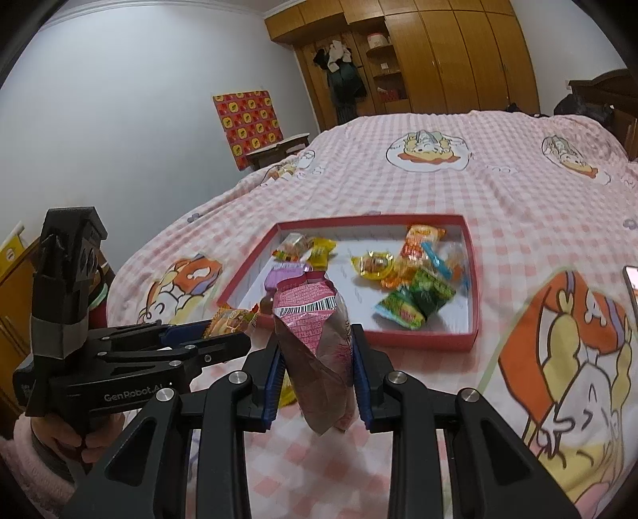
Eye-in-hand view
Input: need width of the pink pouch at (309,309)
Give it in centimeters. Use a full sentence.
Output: The span of the pink pouch at (309,309) from edge to edge is 2.6 cm.
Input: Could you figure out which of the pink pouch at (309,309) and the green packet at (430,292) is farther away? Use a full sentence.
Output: Looking at the pink pouch at (309,309) and the green packet at (430,292), the one further back is the green packet.
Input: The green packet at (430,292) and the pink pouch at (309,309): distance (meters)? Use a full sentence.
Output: Taking depth into account, the green packet at (430,292) and the pink pouch at (309,309) are 0.143 m apart.
